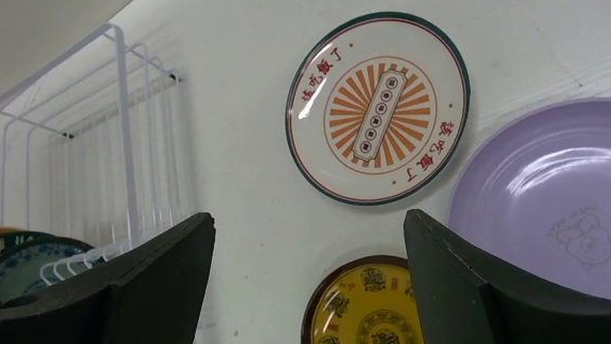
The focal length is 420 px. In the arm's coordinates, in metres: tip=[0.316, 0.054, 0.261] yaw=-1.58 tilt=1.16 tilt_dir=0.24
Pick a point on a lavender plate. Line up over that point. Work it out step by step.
Lavender plate: at (560, 194)
Going straight down, the gripper lands at: (458, 241)
Error right in the image ≈ 0.079 m
Error up in the image ≈ 0.033 m
Image right, in the arm's axes = (cos(yaw), sin(yaw)) = (cos(-1.58), sin(-1.58)) = (-0.009, -1.000)
Image up, in the arm's axes = (-sin(yaw), cos(yaw)) = (1.000, -0.009)
Move = error right × image right + error up × image up = 0.079 × (-0.009, -1.000) + 0.033 × (1.000, -0.009) = (0.032, -0.079) m
New position = tip + move = (0.316, 0.054) + (0.032, -0.079) = (0.348, -0.025) m
Distance to move = √(0.032² + (-0.079)²) = 0.085 m
Already lined up (within 0.02 m)? 0.085 ≥ 0.02, so no
